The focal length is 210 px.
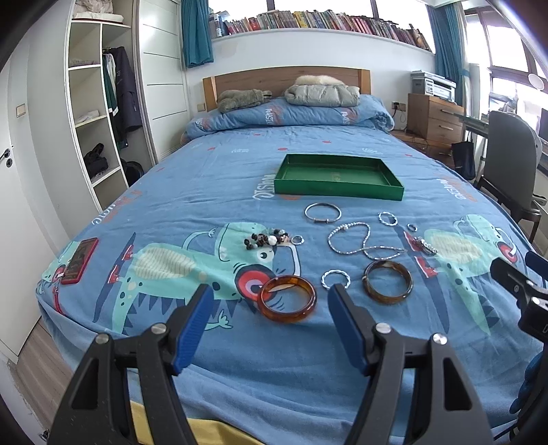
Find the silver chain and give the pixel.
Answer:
(363, 240)

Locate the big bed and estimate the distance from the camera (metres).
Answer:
(192, 192), 0.547 metres

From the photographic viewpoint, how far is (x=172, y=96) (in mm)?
1463

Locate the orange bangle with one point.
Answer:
[287, 300]

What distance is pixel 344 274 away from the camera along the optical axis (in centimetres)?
28.3

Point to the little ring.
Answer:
(412,227)

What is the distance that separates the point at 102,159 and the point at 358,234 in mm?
1479

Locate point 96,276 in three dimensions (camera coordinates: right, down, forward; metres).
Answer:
(-0.366, 0.096, 0.319)

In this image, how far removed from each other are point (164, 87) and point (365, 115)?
164.8cm

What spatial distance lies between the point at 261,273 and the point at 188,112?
214.0cm

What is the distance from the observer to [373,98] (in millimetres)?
1387

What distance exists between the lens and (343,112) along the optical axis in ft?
4.183

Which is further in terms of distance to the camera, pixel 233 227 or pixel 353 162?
pixel 353 162

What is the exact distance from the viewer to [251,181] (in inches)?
21.81

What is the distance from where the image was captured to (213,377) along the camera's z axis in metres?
0.192

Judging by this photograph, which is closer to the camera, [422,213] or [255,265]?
[255,265]

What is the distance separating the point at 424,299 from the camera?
0.223 metres

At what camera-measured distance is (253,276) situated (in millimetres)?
303

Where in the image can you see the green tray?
[337, 176]

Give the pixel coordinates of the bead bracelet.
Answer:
[265, 239]

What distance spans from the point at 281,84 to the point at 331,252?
1.845m

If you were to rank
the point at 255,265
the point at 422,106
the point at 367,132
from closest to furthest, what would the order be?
the point at 255,265, the point at 367,132, the point at 422,106

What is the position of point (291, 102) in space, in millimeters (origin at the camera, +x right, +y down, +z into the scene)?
(146, -919, 1303)
